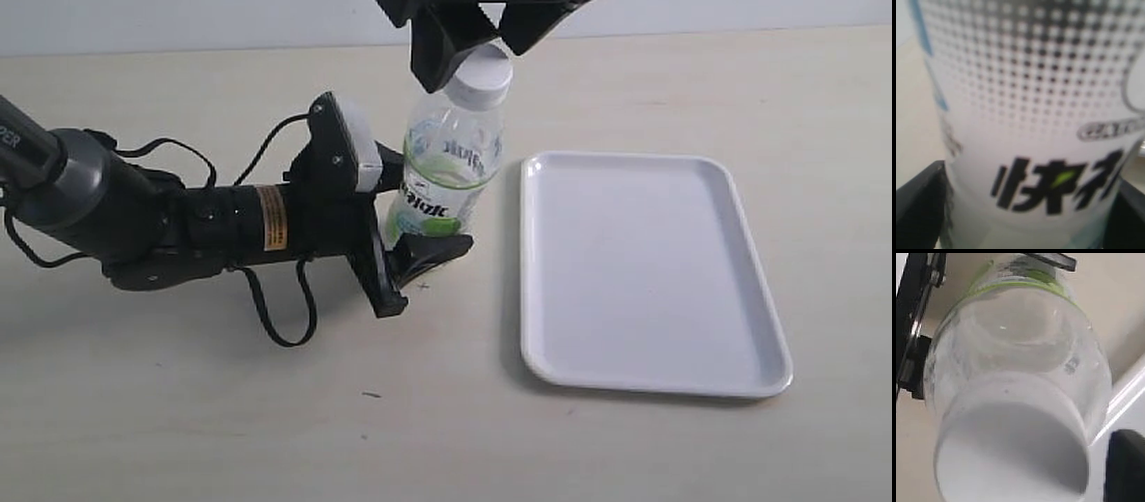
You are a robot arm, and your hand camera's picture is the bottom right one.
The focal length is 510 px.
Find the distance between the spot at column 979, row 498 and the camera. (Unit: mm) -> 129 mm
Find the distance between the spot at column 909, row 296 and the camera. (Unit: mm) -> 265 mm
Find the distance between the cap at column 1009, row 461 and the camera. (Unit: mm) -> 126 mm
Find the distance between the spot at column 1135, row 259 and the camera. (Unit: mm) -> 352 mm
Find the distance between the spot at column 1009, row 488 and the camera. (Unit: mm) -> 128 mm
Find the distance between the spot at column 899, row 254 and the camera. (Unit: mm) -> 190 mm
